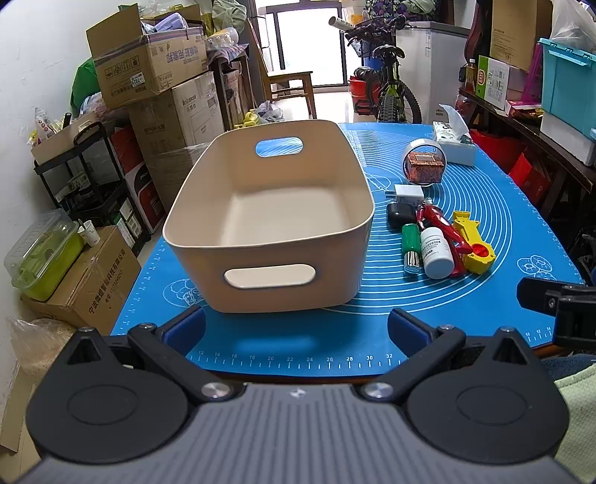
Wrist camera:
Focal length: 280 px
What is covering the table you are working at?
A blue mat with white markings
i need the depth for the empty beige bin at (x=268, y=212)
Report lengths in inches. Just the number.
17.8
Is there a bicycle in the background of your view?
Yes, there is.
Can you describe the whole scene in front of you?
A large, empty beige bin with handle openings sits on a table covered by a blue mat, with a group of small items such as a white bottle and a yellow object to its right. Around the table is a cluttered room with cardboard boxes stacked on the left and shelves of belongings on the right. A bicycle and a wooden chair stand in the background near a bright doorway or window.
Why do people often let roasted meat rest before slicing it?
Resting helps the meat hold on to its juices, so it stays moist when it is cut.
Guess how far the blue mat at (x=484, y=298) is from the lens. Report lengths in inches. Just the number.
11.1
